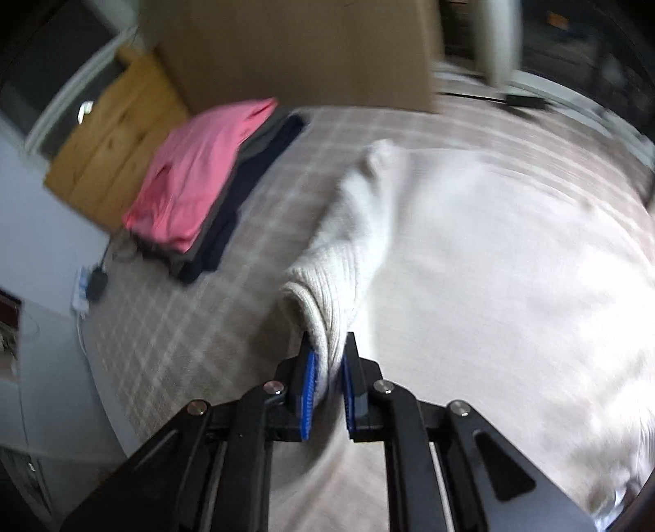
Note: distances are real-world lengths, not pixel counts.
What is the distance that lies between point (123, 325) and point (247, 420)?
0.373 m

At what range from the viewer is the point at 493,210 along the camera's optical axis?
161 millimetres

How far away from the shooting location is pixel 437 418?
0.214 ft

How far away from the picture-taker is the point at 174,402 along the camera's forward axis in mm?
203

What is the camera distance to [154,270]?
296 millimetres

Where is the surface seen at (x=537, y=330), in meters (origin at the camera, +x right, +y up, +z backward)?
(0.141, -0.039, -0.121)

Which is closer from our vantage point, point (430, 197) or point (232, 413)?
point (232, 413)

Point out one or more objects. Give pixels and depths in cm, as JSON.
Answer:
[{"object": "cream ribbed sweater", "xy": [471, 254], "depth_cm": 15.8}, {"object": "pink garment", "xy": [197, 172], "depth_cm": 21.3}]

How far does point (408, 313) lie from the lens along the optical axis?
160 mm

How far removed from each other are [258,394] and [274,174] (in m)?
0.247

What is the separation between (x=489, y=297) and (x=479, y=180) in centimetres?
10.2

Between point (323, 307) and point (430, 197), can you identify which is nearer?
point (323, 307)

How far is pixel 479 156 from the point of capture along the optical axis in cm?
18.1

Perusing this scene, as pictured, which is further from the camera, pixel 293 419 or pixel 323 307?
pixel 323 307

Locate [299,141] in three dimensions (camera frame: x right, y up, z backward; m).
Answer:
(-0.033, 0.160, -0.274)

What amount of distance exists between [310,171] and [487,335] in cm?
22.0

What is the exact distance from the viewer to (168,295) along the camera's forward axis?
26.2 centimetres

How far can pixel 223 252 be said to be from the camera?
24.7 cm
